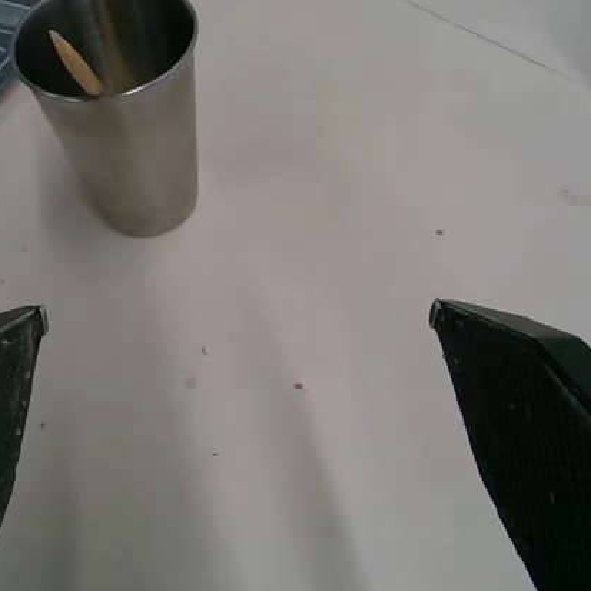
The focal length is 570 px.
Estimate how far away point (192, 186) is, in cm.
25.2
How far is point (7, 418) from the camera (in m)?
0.084
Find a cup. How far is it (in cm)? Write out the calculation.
Location: (119, 102)
Edges: (40, 106), (195, 106)
Apparent size = 195 − 40 = 155 px
Physical size ≈ 5.7 cm
Depth = focal length × physical size ÷ apparent size = 570 × 5.7 ÷ 155 = 21.0 cm
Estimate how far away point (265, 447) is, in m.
0.208
